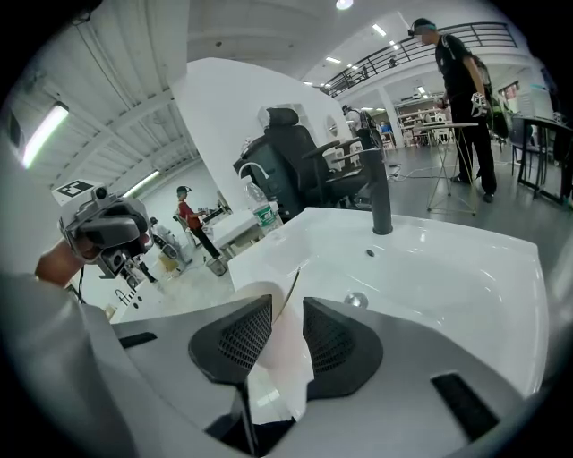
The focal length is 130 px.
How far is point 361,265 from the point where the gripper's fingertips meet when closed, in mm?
211

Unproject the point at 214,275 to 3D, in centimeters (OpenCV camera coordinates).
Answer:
(-123.8, 78.7, 205.7)

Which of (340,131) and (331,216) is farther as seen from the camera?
(340,131)

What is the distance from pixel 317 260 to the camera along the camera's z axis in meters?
0.315

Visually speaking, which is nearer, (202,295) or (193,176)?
(202,295)

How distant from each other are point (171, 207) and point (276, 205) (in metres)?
4.297

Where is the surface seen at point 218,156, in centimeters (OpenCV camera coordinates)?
(-75.8, -79.1, 129.5)

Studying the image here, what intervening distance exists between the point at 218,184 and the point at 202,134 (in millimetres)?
601

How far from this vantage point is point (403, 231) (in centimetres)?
24.2

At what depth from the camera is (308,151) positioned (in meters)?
1.031

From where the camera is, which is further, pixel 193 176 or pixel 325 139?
pixel 193 176

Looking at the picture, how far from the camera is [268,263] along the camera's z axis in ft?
1.235

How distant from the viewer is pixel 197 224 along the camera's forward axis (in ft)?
7.237

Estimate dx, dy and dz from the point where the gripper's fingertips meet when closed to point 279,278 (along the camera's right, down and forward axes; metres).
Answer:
(-0.012, 0.068, 0.207)

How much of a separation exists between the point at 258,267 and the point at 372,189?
1.112 ft

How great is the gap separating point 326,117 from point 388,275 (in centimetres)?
390.4

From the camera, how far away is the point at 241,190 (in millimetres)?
1475

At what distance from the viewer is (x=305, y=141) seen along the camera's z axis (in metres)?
1.060

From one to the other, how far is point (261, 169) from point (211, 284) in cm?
184.2

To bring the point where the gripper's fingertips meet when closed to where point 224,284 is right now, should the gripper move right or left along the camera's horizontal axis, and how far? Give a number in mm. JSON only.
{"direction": "left", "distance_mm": 888}

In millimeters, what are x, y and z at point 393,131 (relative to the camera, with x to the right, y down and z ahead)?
(3734, -3421, 3423)

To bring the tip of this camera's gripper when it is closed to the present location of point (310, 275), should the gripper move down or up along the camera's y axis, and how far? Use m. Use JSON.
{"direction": "down", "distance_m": 0.052}

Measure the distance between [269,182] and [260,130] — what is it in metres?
1.585

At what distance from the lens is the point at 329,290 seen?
0.236 m

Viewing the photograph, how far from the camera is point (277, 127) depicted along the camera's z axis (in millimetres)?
947

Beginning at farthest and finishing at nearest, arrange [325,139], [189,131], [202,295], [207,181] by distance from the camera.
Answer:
[207,181]
[325,139]
[202,295]
[189,131]

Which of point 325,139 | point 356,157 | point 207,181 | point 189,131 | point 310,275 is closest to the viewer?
point 310,275
